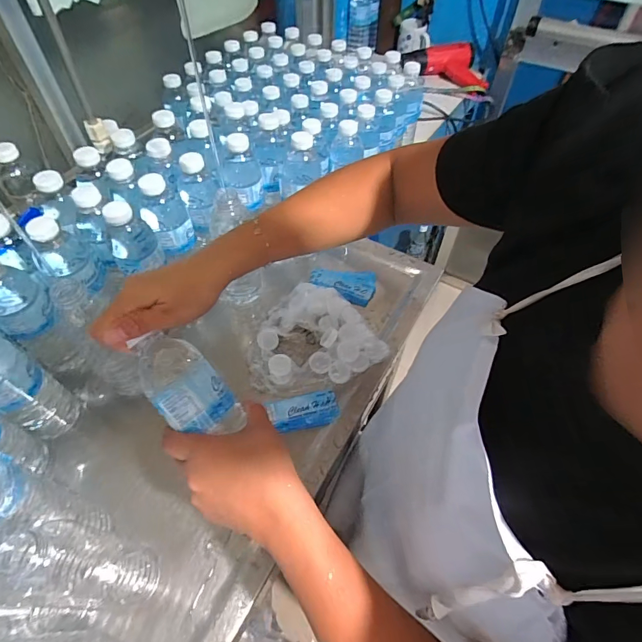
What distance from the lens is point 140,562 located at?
0.444 meters

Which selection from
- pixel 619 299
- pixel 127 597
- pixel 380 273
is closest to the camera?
pixel 619 299

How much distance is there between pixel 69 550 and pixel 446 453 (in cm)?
41.9

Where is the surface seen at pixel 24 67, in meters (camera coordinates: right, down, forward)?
(-0.447, -0.383, 0.605)

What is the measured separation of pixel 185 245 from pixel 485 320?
1.405 feet

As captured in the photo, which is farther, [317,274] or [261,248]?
[317,274]

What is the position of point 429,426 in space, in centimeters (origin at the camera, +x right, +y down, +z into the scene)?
(7.7, 7.5, 28.3)

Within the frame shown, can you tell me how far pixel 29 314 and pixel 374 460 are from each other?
0.434 m

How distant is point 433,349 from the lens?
334 millimetres

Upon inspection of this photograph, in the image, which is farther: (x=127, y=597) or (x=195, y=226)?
(x=195, y=226)

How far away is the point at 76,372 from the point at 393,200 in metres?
0.494

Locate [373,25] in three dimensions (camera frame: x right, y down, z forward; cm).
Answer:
(15.5, -86.8, 117.8)

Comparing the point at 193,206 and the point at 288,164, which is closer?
the point at 193,206

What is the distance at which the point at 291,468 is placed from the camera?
328mm

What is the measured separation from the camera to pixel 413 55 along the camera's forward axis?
1.158 meters

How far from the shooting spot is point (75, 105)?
671 millimetres

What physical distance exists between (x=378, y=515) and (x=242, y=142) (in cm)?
49.8

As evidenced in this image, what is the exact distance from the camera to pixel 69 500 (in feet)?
1.508

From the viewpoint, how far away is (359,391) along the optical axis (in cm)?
55.7

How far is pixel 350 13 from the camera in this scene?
112.0 centimetres

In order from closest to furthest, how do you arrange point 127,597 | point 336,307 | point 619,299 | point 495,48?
point 619,299 → point 127,597 → point 336,307 → point 495,48

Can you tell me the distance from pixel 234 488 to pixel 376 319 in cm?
37.4

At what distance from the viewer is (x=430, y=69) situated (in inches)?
45.69
